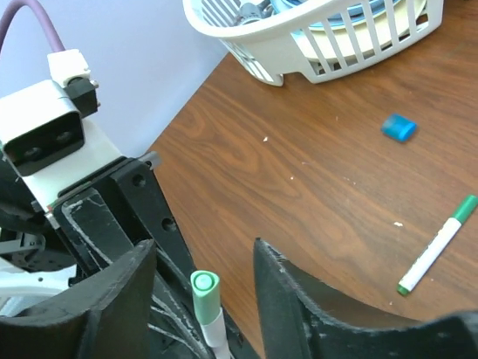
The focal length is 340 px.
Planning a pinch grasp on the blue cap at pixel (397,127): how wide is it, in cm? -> 3.4 cm
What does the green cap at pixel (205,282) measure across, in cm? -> 1.2 cm
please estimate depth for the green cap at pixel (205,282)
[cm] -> 14.4 cm
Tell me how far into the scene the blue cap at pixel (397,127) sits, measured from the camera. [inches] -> 16.0 in
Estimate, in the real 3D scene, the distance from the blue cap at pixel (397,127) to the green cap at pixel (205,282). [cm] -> 37.1 cm
